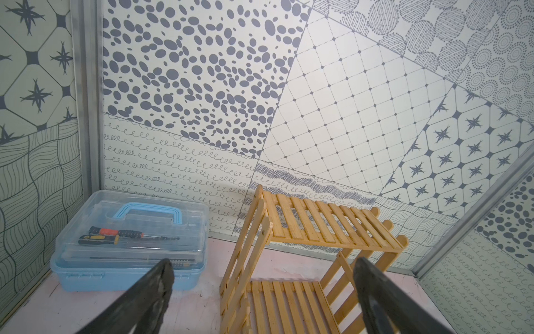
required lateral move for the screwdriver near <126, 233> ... Left
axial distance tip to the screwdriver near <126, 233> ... 23 cm
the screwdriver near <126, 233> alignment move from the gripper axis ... 29 cm left and 21 cm down
